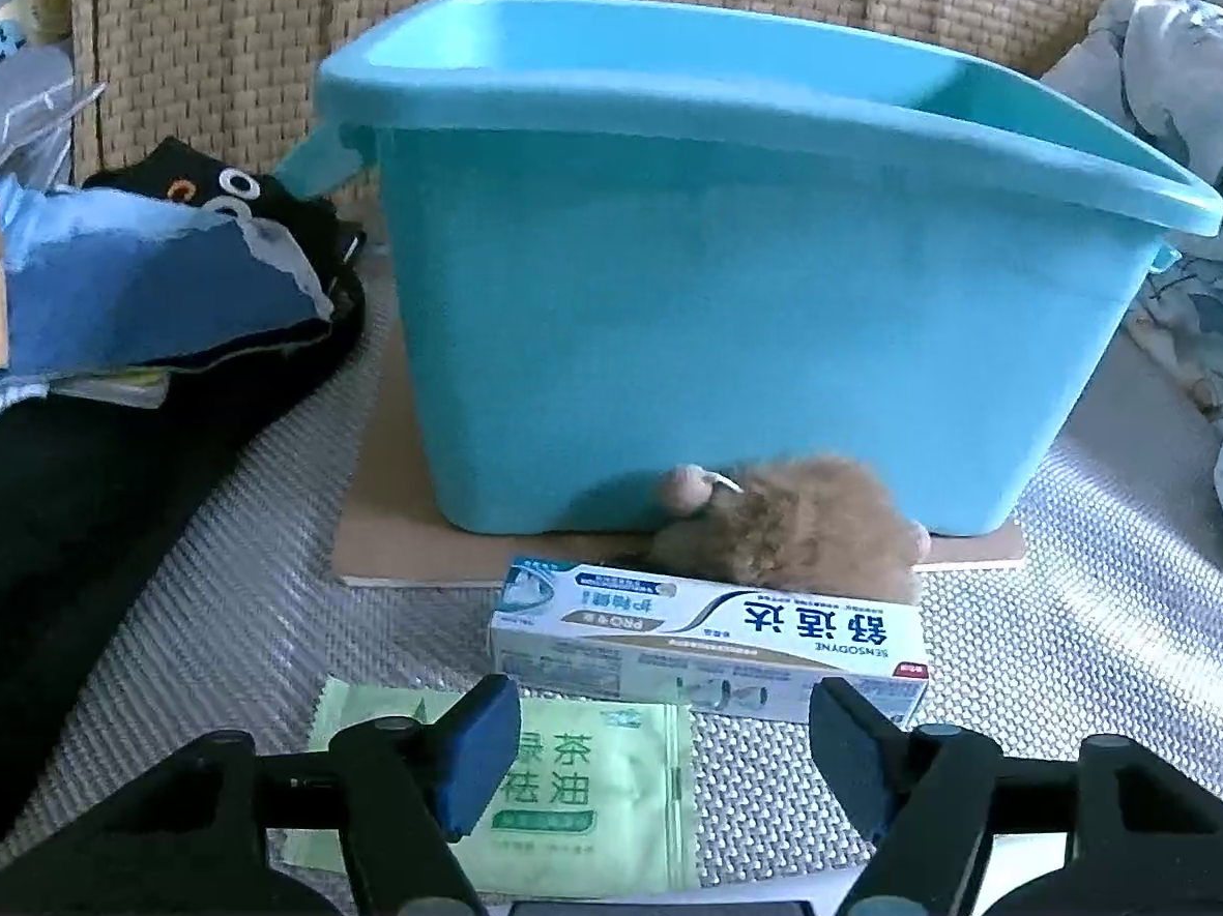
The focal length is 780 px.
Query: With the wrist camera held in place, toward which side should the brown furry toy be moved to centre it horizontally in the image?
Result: left
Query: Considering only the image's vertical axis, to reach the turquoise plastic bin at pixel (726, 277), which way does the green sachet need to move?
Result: up
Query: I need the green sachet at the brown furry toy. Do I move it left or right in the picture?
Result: right
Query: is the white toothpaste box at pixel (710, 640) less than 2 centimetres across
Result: no
